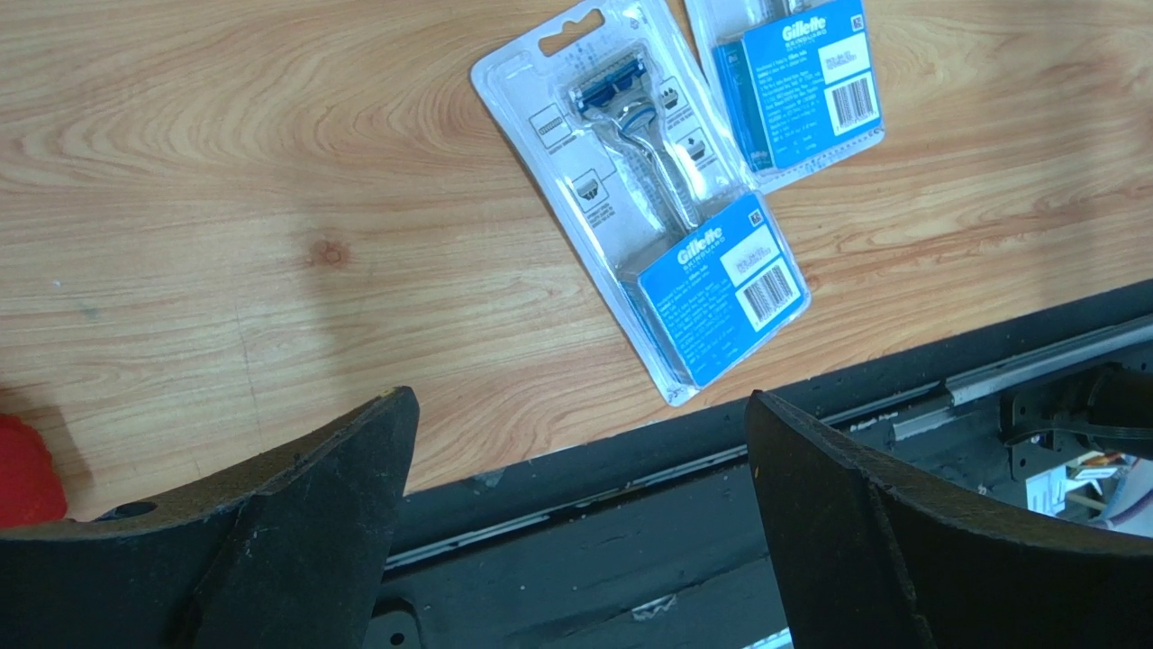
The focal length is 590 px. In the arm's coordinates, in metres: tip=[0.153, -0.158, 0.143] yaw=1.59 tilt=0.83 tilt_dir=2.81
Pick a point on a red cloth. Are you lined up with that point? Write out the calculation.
Red cloth: pixel (33, 503)
Spot straight below the gripper: (480, 341)
Gap right in the picture ≈ -0.162 m
Gap up in the picture ≈ -0.049 m
Picture right, in the arm's axes = (cos(yaw), sin(yaw)) = (cos(1.59), sin(1.59)) = (-0.019, 1.000)
Picture up, in the arm's axes = (-sin(yaw), cos(yaw)) = (-1.000, -0.019)
Move = gap right × picture right + gap up × picture up = -0.162 × (-0.019, 1.000) + (-0.049) × (-1.000, -0.019) = (0.052, -0.161) m
Goal = tip + move = (0.153, -0.158) + (0.052, -0.161) = (0.205, -0.319) m
Distance to move = √(0.052² + (-0.161)²) = 0.169 m
Lined up (within 0.02 m)? 0.169 ≥ 0.02, so no
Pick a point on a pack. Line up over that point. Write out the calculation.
Pack: pixel (606, 115)
Spot straight below the gripper: (480, 341)
Gap right in the picture ≈ 0.055 m
Gap up in the picture ≈ 0.104 m
Picture right, in the arm's axes = (cos(yaw), sin(yaw)) = (cos(1.59), sin(1.59)) = (-0.019, 1.000)
Picture up, in the arm's axes = (-sin(yaw), cos(yaw)) = (-1.000, -0.019)
Move = gap right × picture right + gap up × picture up = 0.055 × (-0.019, 1.000) + 0.104 × (-1.000, -0.019) = (-0.105, 0.053) m
Goal = tip + move = (0.153, -0.158) + (-0.105, 0.053) = (0.048, -0.105) m
Distance to move = √((-0.105)² + 0.053²) = 0.118 m
Lined up to begin with (within 0.02 m)? 0.118 ≥ 0.02, so no
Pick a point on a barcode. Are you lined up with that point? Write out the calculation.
Barcode: pixel (854, 106)
Spot straight below the gripper: (480, 341)
Gap right in the picture ≈ 0.198 m
Gap up in the picture ≈ 0.122 m
Picture right, in the arm's axes = (cos(yaw), sin(yaw)) = (cos(1.59), sin(1.59)) = (-0.019, 1.000)
Picture up, in the arm's axes = (-sin(yaw), cos(yaw)) = (-1.000, -0.019)
Move = gap right × picture right + gap up × picture up = 0.198 × (-0.019, 1.000) + 0.122 × (-1.000, -0.019) = (-0.126, 0.196) m
Goal = tip + move = (0.153, -0.158) + (-0.126, 0.196) = (0.027, 0.038) m
Distance to move = √((-0.126)² + 0.196²) = 0.233 m
Lined up (within 0.02 m)? 0.233 ≥ 0.02, so no
